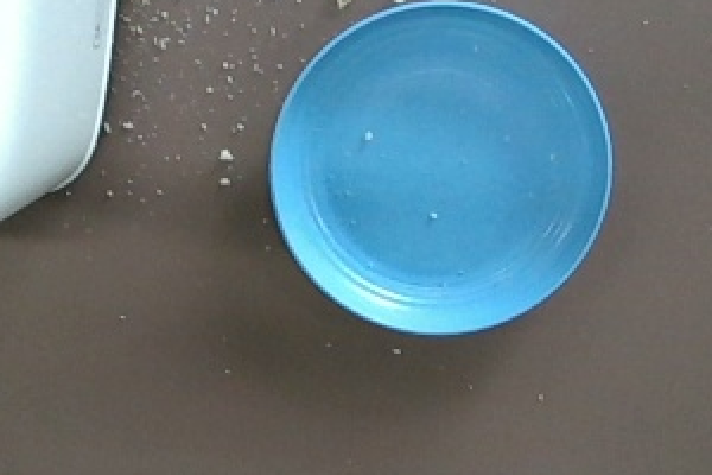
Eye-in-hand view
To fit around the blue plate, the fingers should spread 7.7 inches.
